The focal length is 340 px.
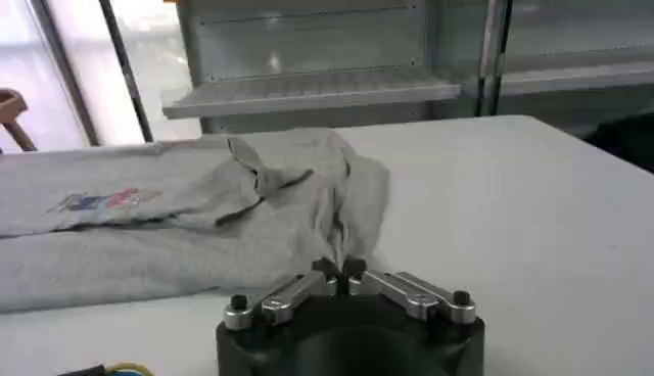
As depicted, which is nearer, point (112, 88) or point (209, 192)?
point (209, 192)

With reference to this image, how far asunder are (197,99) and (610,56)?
1.443m

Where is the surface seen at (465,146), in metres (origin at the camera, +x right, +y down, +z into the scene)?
(0.167, -0.060, 0.420)

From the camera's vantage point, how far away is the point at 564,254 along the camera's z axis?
0.230 m

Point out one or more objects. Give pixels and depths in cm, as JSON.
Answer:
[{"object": "shirt", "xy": [184, 219], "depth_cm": 29.3}]

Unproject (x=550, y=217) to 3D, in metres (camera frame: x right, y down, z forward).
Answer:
(0.178, 0.018, 0.273)

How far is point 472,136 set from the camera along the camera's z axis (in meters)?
0.448

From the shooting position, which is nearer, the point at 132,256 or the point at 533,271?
the point at 533,271

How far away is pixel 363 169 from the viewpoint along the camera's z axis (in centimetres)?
36.2

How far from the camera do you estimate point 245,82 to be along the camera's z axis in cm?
127.0

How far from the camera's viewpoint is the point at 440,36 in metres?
1.190

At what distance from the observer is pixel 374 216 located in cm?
29.0

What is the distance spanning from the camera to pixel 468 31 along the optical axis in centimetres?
97.0

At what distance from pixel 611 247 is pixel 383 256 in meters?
0.158

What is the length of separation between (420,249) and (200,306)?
0.507 ft

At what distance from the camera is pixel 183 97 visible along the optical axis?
1.121 metres

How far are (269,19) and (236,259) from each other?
1.242 meters

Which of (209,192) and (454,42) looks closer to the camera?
(209,192)
